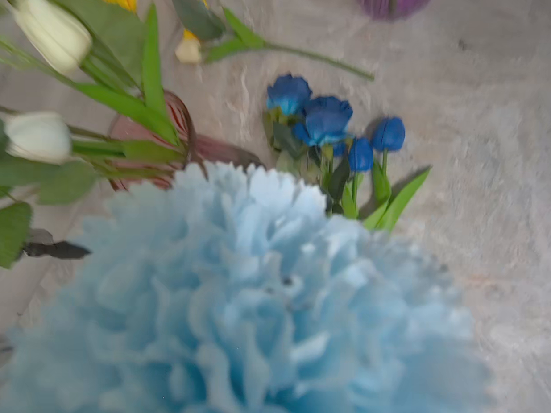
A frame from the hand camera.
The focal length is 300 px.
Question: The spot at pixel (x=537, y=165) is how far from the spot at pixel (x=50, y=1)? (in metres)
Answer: Around 0.469 metres.

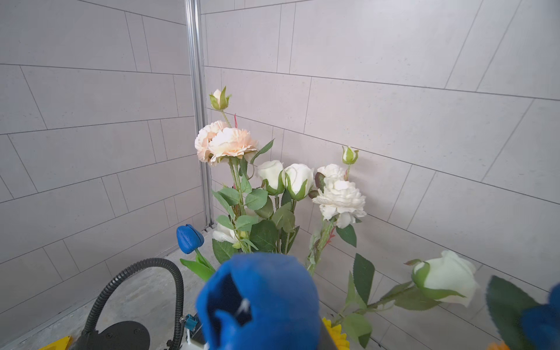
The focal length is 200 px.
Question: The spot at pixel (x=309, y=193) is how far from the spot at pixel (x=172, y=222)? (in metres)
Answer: Around 0.646 metres.

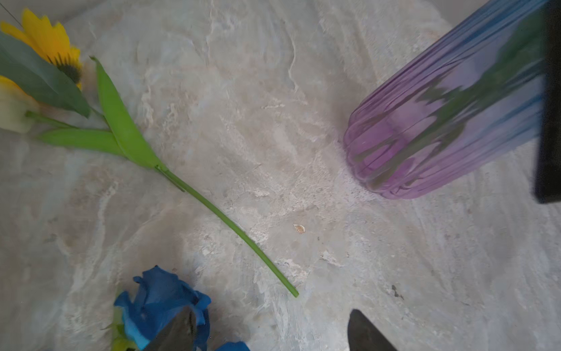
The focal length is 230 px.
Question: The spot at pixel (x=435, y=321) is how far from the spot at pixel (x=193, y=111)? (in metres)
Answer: Around 0.316 metres.

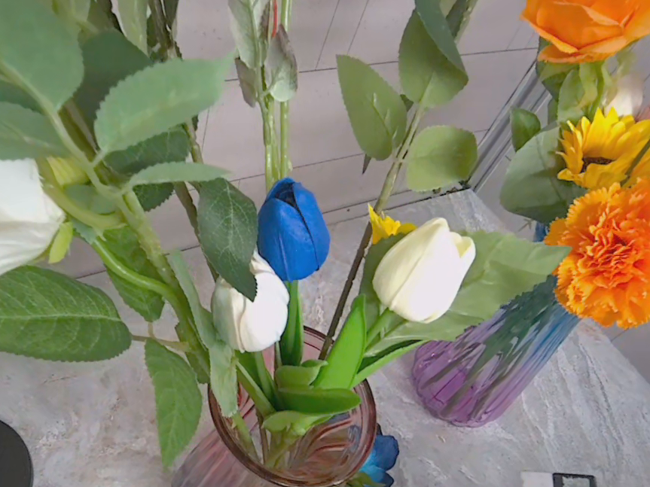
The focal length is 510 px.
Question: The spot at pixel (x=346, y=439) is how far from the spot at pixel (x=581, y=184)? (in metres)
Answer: Around 0.248 metres.

